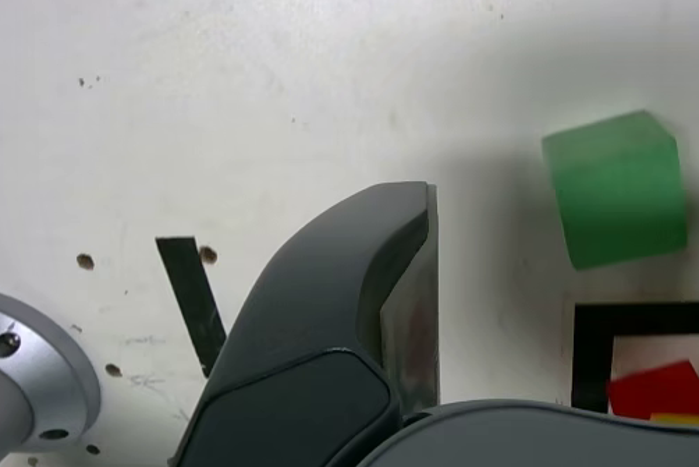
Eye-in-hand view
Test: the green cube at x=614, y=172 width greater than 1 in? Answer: Yes.
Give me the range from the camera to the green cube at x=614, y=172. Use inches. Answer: The estimated depth of the green cube at x=614, y=172 from the camera is 6.9 in.
